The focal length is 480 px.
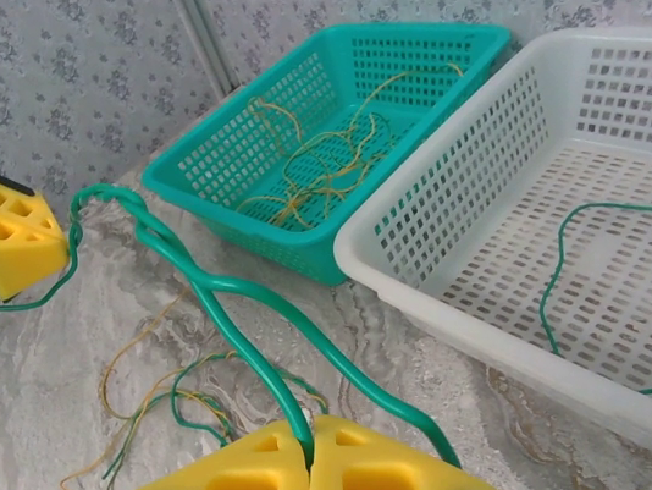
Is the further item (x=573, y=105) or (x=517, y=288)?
(x=573, y=105)

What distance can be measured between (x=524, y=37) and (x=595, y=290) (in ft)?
0.943

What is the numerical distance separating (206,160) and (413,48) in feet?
0.918

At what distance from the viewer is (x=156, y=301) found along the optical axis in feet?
1.683

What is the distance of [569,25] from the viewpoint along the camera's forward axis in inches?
18.85

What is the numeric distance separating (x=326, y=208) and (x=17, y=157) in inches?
19.21

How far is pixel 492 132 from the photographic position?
1.448 ft

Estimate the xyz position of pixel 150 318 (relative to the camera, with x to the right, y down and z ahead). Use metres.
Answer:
(-0.187, 0.078, 0.496)

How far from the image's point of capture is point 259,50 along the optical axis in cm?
80.3

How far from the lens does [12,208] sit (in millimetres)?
236

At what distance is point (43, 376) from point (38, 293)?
5.81 inches

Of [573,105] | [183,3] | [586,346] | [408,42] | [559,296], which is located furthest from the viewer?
[183,3]

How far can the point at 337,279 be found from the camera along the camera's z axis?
0.447m

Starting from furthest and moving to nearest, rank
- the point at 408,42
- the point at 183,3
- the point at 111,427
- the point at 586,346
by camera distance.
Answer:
the point at 183,3 > the point at 408,42 > the point at 111,427 > the point at 586,346

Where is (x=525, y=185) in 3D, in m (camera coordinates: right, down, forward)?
(0.194, -0.058, 0.476)

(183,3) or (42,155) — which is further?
(183,3)

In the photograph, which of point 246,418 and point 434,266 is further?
point 434,266

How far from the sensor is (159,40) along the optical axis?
795 mm

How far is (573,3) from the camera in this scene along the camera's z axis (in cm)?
46.4

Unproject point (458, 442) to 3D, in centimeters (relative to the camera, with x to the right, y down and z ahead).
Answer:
(9.1, 13.7, 32.7)

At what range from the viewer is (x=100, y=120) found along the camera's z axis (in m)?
0.760

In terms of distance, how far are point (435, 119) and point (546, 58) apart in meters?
0.141

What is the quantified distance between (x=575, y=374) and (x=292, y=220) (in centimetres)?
35.8
